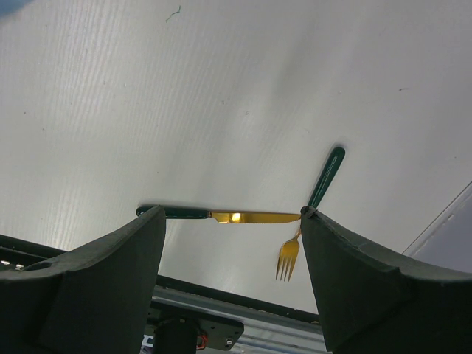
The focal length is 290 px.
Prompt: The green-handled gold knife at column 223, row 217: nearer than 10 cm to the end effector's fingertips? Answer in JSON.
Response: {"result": false}

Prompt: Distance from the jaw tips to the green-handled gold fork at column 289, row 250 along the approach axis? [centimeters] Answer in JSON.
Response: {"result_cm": 8.1}

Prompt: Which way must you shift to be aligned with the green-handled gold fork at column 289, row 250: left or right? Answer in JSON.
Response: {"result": "right"}

